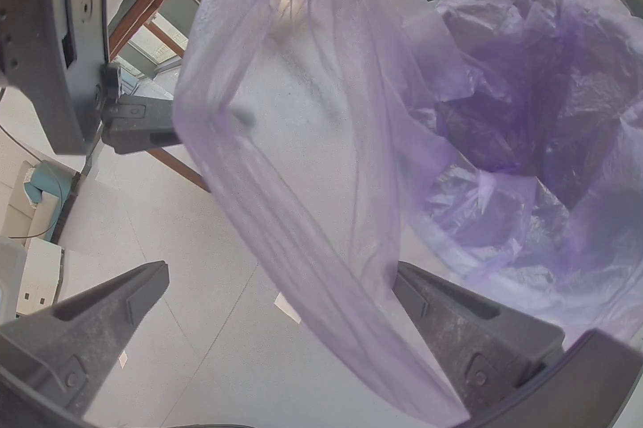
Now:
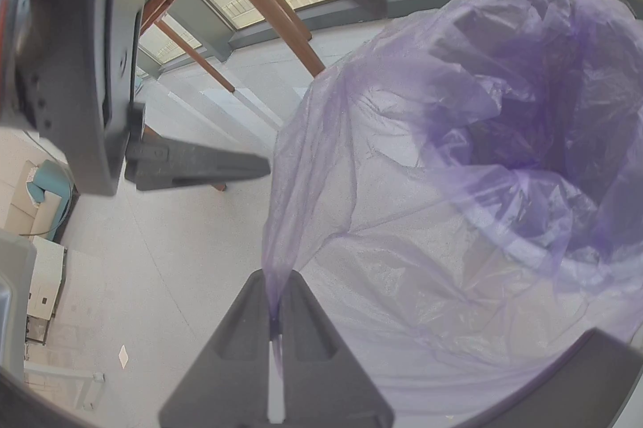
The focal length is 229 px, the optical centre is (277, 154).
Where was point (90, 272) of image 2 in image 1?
[87, 272]
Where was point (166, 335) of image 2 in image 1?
[158, 335]
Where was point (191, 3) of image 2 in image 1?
[183, 4]
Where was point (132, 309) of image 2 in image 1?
hidden
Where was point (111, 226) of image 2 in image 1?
[106, 226]
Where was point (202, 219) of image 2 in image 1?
[193, 220]
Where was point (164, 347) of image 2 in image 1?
[156, 346]
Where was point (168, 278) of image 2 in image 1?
hidden
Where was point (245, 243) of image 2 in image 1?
[234, 245]
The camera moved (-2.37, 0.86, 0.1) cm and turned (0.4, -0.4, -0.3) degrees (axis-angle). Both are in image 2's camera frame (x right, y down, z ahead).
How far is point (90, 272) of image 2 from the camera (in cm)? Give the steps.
Match in image 1: (87, 272)
Lens distortion: too large to triangulate
Depth ≈ 98.1 cm
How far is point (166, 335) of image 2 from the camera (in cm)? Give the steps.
Match in image 1: (158, 335)
Lens distortion: too large to triangulate
Depth ≈ 46.9 cm
